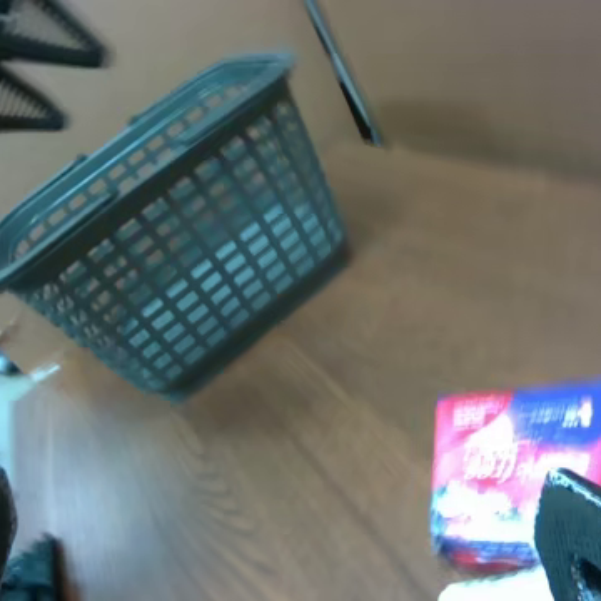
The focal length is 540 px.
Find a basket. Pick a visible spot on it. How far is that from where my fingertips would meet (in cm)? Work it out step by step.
Where the fingertips would meet: at (271, 497), depth: about 9.5 cm
Basket: at (164, 249), depth: about 60.2 cm
Ahead = object depth - fingertip depth = 60.2 - 9.5 = 50.7 cm
Right of the fingertips: about -12.0 cm
Down from the fingertips: about -8.9 cm
Distance = sqrt(ahead^2 + right^2 + down^2) = sqrt(50.7^2 + (-12.0)^2 + (-8.9)^2) = 52.9 cm
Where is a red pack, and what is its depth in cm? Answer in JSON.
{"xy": [516, 433], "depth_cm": 39.3}
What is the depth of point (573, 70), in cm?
56.2
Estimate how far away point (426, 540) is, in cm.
42.6
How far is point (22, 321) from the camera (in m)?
0.97
